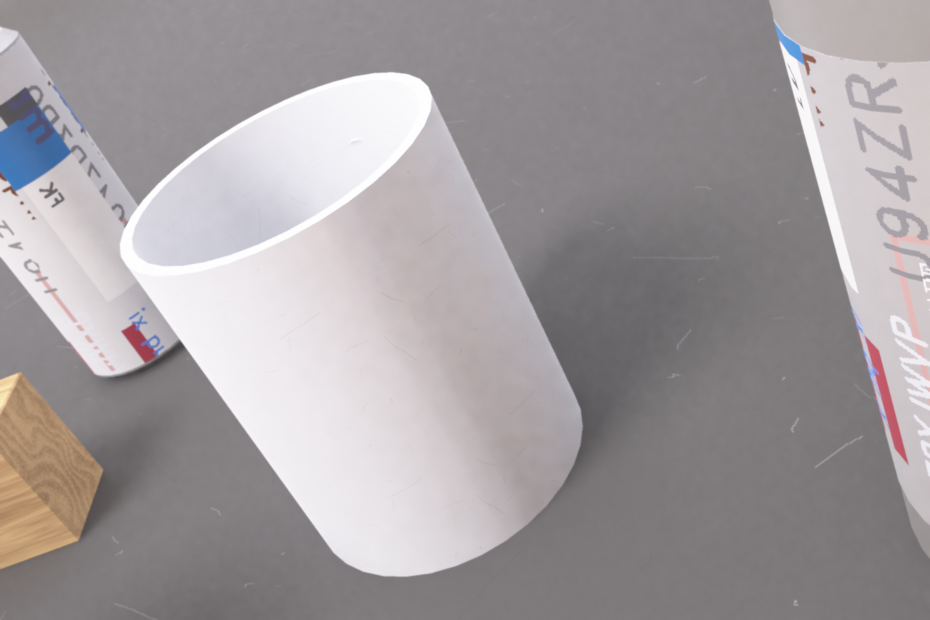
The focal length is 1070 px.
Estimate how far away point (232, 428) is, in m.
0.370
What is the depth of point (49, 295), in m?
0.406
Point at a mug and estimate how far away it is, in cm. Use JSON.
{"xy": [364, 324], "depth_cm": 23.5}
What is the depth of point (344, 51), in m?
0.651
